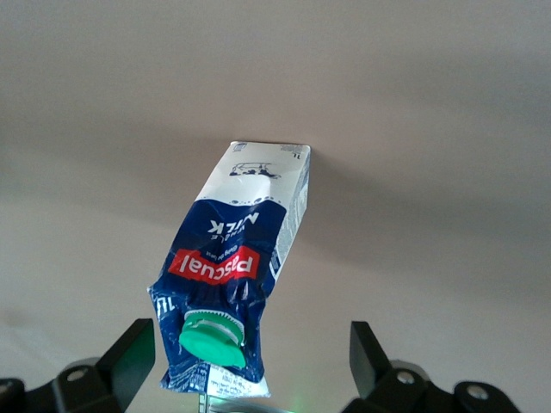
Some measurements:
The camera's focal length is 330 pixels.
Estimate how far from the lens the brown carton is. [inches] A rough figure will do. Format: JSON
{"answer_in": null}
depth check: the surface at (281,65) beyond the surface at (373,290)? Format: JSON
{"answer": false}
